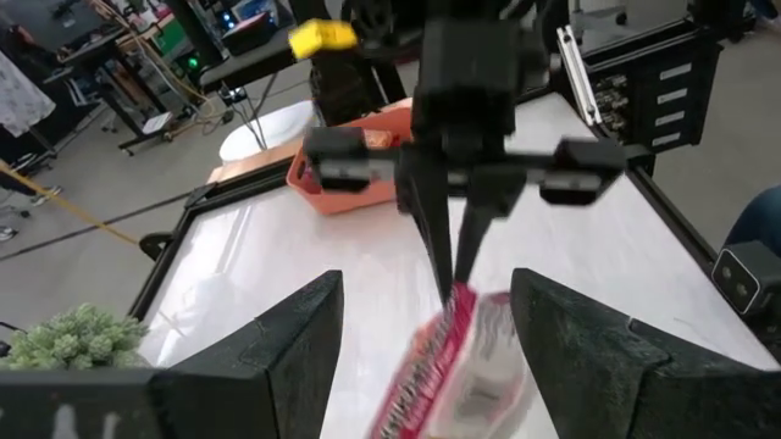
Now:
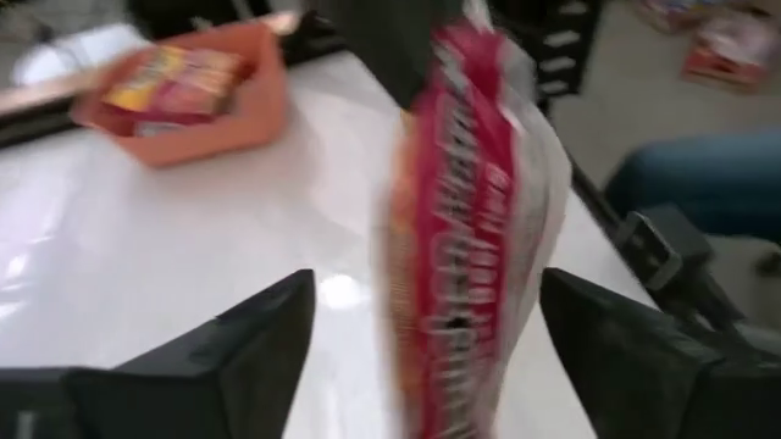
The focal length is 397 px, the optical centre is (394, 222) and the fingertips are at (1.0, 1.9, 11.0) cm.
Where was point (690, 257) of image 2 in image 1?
[773, 285]
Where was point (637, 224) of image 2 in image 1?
[726, 259]
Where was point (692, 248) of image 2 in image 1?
[774, 277]
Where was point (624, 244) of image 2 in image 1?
[717, 277]
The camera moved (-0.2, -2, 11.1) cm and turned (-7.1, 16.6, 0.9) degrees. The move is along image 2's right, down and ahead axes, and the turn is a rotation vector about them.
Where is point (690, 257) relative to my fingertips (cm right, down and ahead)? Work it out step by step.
Match in image 1: (773, 285)
Lens distortion: small
Without the rotation = (773, 285) rotated by (7.1, -16.6, -0.9) degrees = (595, 224)
Shift in x = 595 − 690 = -95 px
Pixels from centre = 595 − 394 = 201 px
Depth = (focal length × move right − pixels from centre × move ahead) ÷ shift = (397 × (-0.2) − 201 × 11.1) ÷ (-95) = (-79.4 − 2231.1) ÷ (-95) = -2310.5 ÷ (-95) = 24.3 cm
Right of the camera ≈ 18.4 cm
Down from the camera ≈ 2.2 cm
Offset = (right, down, depth) − fingertips = (18.4, 2.2, 24.3) − (1.0, 1.9, 11.0) = (17.4, 0.3, 13.3) cm
If I closed now, would that point be between the fingertips? no
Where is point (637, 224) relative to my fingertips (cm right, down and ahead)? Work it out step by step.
Match in image 1: (726, 259)
Lens distortion: small
Without the rotation = (726, 259) rotated by (7.1, -16.6, -0.9) degrees = (564, 204)
Shift in x = 564 − 637 = -73 px
Pixels from centre = 564 − 394 = 170 px
Depth = (focal length × move right − pixels from centre × move ahead) ÷ shift = (397 × (-0.2) − 170 × 11.1) ÷ (-73) = (-79.4 − 1887) ÷ (-73) = -1966.4 ÷ (-73) = 26.9 cm
Right of the camera ≈ 16.7 cm
Down from the camera ≈ 0.1 cm
Offset = (right, down, depth) − fingertips = (16.7, 0.1, 26.9) − (1.0, 1.9, 11.0) = (15.7, -1.8, 15.9) cm
If I closed now, would that point be between the fingertips? no
